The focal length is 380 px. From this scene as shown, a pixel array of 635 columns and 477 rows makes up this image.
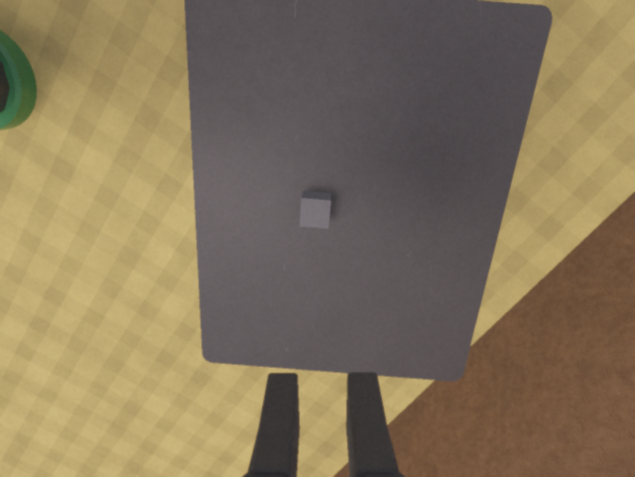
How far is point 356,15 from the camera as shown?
312 millimetres

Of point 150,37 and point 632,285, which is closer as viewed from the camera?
point 150,37

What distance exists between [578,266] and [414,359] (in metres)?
0.49

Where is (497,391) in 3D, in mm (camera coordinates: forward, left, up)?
(714, -335, -283)

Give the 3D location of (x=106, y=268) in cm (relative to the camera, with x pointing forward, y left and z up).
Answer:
(40.5, 22.2, -3.2)

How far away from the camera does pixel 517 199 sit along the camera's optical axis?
36.3 cm

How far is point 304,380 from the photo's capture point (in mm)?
448

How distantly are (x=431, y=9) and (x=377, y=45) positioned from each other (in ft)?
0.16

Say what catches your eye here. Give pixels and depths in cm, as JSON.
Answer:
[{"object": "cube", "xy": [315, 209], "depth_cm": 34.4}]

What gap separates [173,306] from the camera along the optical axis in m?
0.42

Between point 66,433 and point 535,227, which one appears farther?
point 66,433

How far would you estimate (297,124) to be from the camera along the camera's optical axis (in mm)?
345

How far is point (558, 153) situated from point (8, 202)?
528 mm

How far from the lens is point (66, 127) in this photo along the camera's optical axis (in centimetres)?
35.4

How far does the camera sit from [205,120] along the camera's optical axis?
34.6cm

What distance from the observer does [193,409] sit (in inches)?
18.52

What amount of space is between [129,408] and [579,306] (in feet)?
2.37

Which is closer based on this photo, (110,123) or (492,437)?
(110,123)
